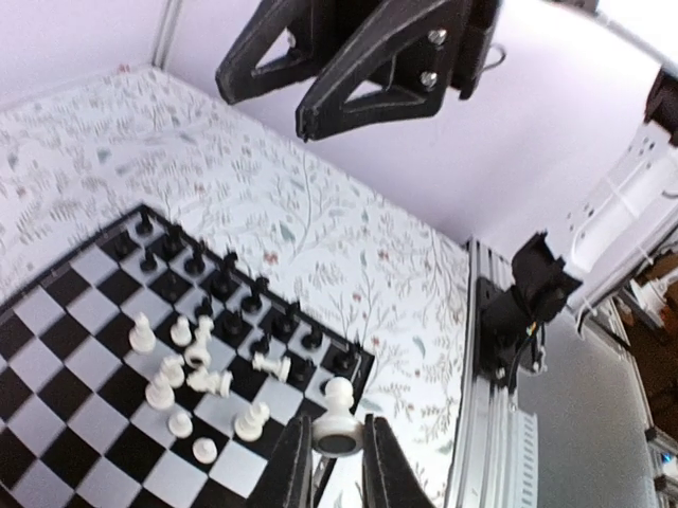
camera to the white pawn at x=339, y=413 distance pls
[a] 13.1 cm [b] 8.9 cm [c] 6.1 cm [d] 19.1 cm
[b]
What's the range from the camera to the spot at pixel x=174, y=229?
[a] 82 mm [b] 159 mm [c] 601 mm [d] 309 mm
[d]
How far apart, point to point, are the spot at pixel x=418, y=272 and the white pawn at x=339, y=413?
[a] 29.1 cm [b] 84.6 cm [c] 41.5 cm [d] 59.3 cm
[c]
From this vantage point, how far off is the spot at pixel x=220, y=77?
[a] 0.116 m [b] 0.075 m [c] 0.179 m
[a]
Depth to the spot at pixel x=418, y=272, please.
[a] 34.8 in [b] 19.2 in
[b]
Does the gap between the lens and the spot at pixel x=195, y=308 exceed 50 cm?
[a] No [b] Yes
[a]
